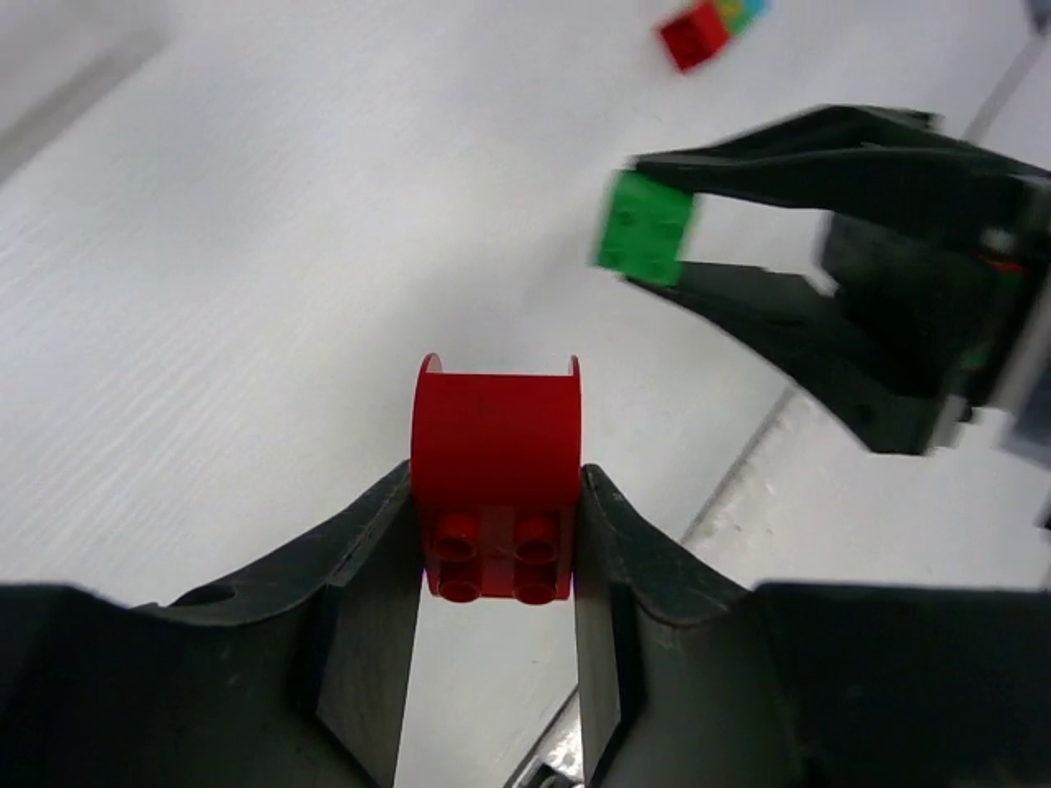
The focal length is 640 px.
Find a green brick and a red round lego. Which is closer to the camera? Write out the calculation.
Green brick: pixel (647, 217), depth: about 21.9 cm
Red round lego: pixel (495, 463), depth: about 11.6 cm
Depths: 11.6 < 21.9
Closer to the camera: red round lego
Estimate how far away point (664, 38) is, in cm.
39.6
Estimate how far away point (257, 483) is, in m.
0.312
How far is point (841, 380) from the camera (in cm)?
19.3
